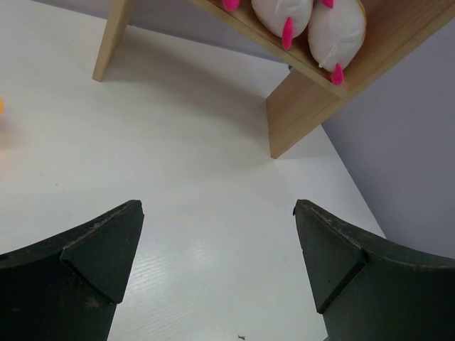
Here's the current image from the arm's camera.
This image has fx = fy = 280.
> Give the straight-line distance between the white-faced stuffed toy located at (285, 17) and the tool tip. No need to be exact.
32cm
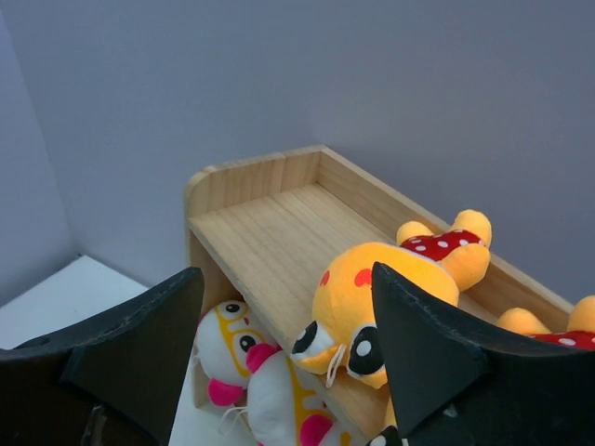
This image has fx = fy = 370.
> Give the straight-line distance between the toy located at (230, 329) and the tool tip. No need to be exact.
34cm
